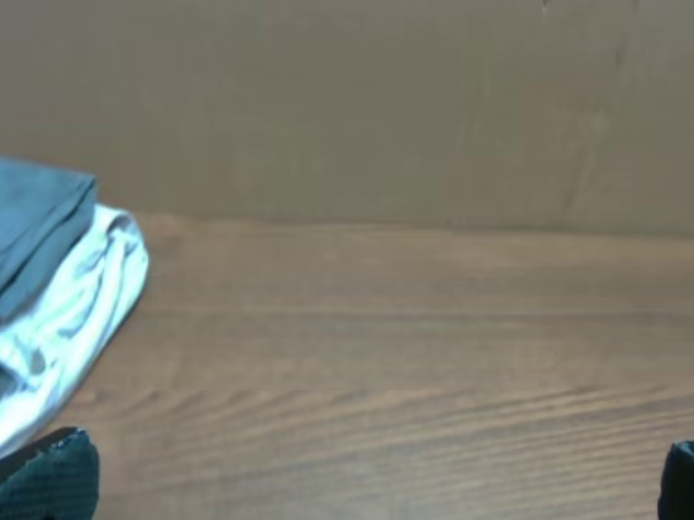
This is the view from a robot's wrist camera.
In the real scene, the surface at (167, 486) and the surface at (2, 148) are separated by 38.6 centimetres, point to point.
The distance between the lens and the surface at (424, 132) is 60.5 centimetres.
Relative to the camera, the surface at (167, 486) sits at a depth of 35.6 centimetres.
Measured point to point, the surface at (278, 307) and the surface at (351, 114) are 20.8 centimetres apart.
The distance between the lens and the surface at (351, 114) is 58.6 centimetres.
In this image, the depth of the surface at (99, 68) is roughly 53.5 centimetres.
